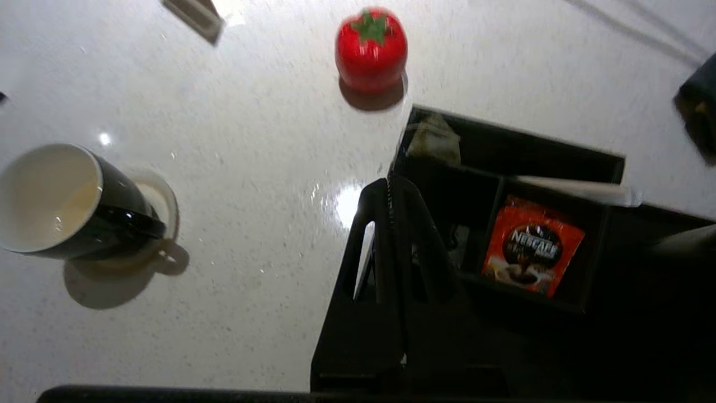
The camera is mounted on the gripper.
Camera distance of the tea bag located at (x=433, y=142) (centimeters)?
Its depth is about 27.5 centimeters.
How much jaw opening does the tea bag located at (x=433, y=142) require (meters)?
Approximately 0.036 meters.
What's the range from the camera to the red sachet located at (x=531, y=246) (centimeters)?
Depth: 29.4 centimeters.
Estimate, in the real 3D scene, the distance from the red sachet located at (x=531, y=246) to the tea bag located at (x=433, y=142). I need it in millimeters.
Estimated: 118 millimeters.
